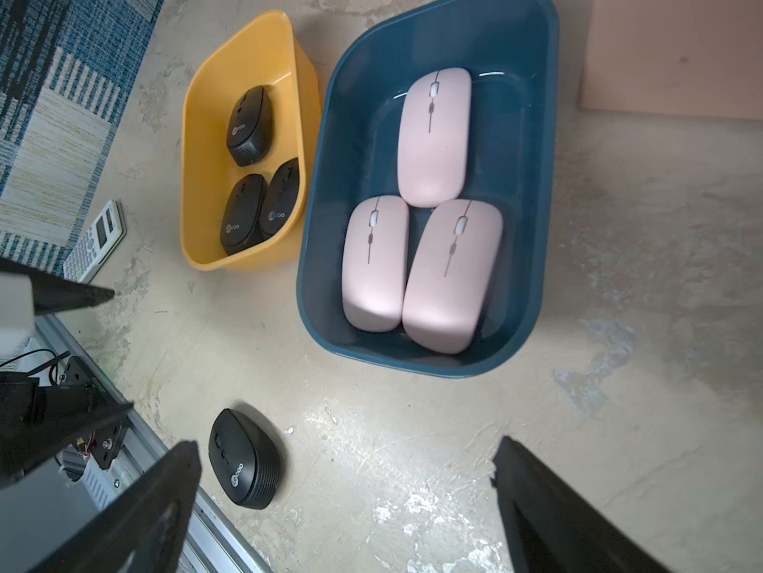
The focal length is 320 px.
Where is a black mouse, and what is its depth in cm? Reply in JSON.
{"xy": [241, 448], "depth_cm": 29.9}
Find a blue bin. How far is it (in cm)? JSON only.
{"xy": [495, 38], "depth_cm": 23.5}
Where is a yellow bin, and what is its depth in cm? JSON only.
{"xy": [260, 58], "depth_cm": 37.1}
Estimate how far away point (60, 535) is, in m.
0.46
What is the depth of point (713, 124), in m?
0.20
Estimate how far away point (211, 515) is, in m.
0.34
